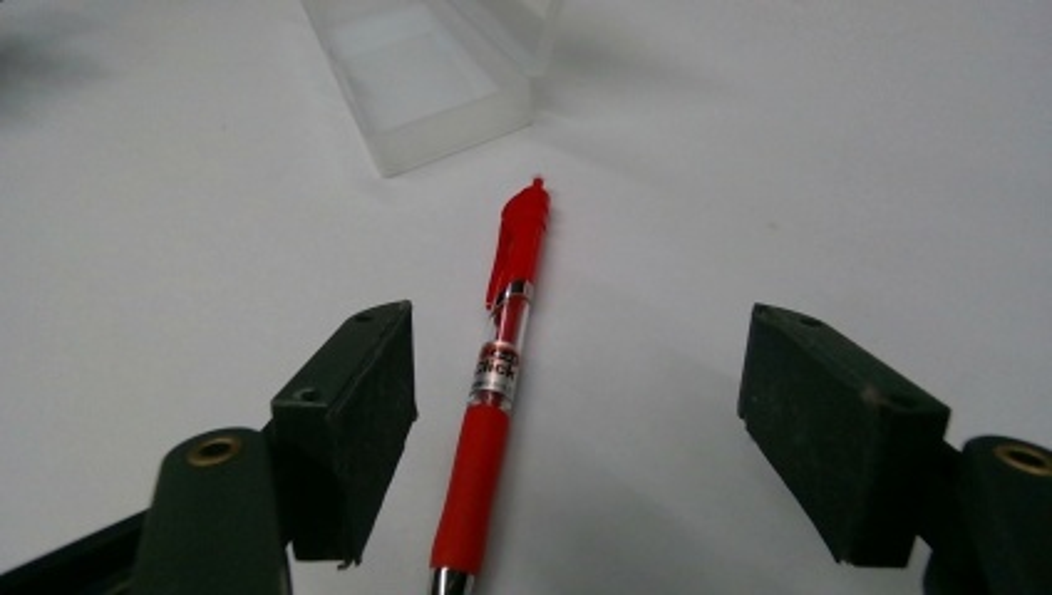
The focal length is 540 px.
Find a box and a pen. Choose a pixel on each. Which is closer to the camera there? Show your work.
Box: pixel (435, 60), depth ~ 28.2 cm
Pen: pixel (457, 551), depth ~ 11.9 cm
Depths: 11.9 < 28.2
Answer: pen
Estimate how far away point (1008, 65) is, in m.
0.215
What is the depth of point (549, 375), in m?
0.152
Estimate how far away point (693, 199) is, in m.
0.189
